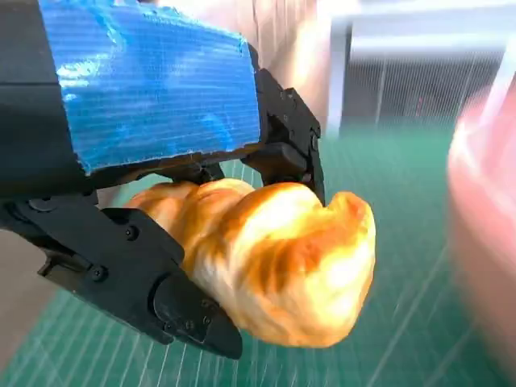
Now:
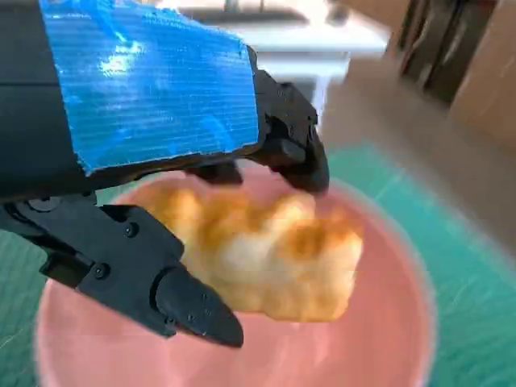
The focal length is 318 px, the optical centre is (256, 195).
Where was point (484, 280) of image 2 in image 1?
out of view
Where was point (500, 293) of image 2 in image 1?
out of view
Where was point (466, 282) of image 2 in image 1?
out of view
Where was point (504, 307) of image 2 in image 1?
out of view
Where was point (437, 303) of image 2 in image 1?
out of view
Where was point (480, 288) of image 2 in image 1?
out of view
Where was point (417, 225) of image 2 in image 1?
out of view
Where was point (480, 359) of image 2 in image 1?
out of view
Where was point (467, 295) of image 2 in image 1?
out of view
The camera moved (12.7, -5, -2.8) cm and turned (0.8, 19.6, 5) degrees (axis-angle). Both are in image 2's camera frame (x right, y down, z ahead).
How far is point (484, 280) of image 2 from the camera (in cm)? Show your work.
Same point in image 1: out of view, so can't triangulate
Depth by eye ≈ 29.5 cm
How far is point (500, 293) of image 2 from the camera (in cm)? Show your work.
Same point in image 1: out of view, so can't triangulate
Depth by eye ≈ 28.4 cm
